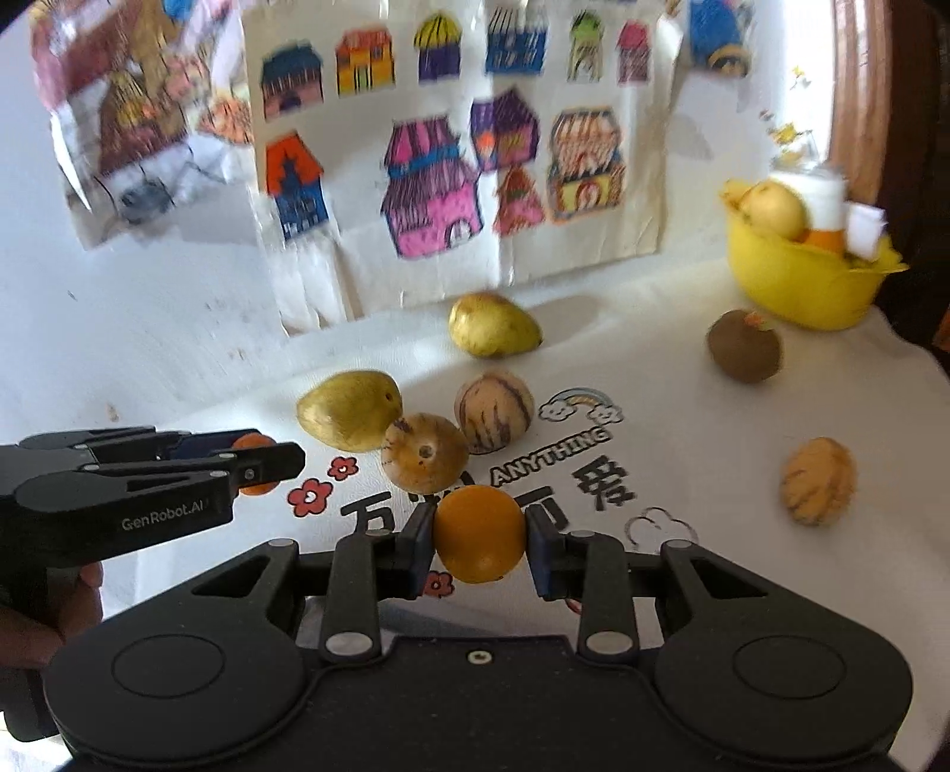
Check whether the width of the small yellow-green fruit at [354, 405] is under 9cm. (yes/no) yes
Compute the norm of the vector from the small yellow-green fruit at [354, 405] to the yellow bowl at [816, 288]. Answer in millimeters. 391mm
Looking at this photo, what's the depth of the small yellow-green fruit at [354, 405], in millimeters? 265mm
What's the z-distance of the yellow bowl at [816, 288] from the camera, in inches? 11.8in
